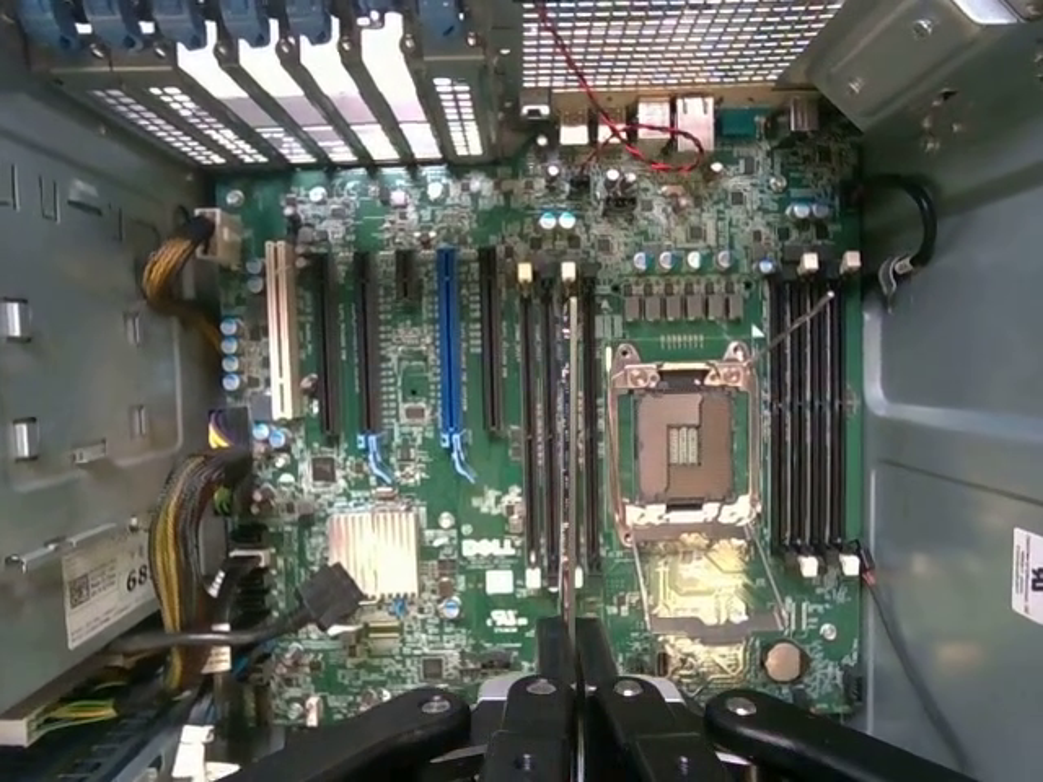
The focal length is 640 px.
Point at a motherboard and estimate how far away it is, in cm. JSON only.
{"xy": [533, 375], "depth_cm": 32.4}
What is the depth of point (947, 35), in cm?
19.7
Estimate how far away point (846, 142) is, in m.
0.319
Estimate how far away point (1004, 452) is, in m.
0.231
